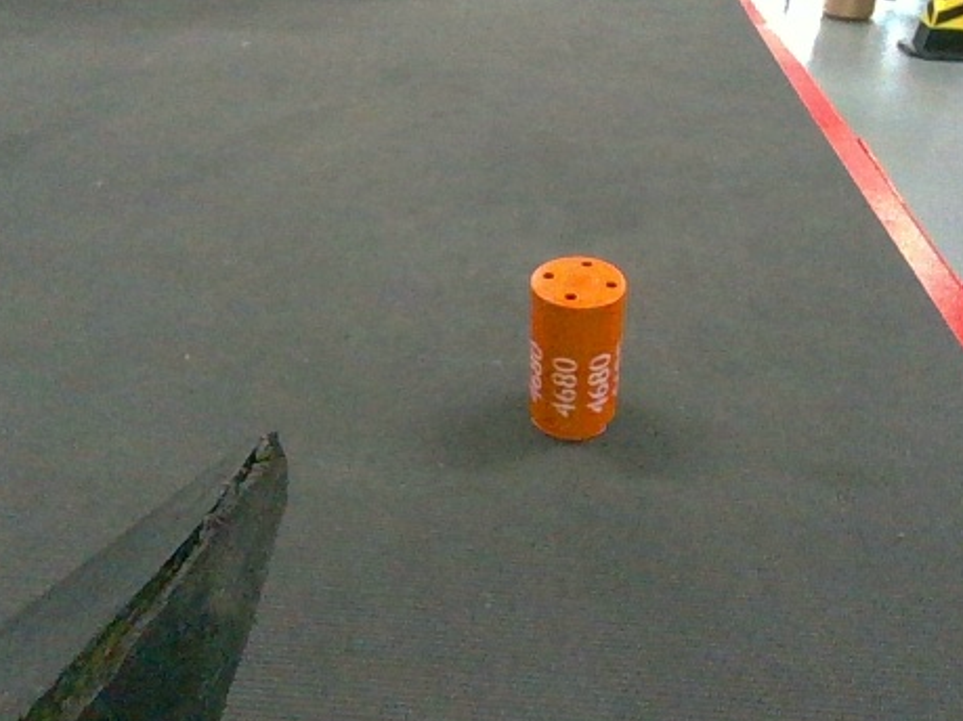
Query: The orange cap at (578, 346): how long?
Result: 0.089m
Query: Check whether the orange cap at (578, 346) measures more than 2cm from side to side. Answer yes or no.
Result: yes
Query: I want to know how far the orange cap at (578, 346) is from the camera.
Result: 0.379m
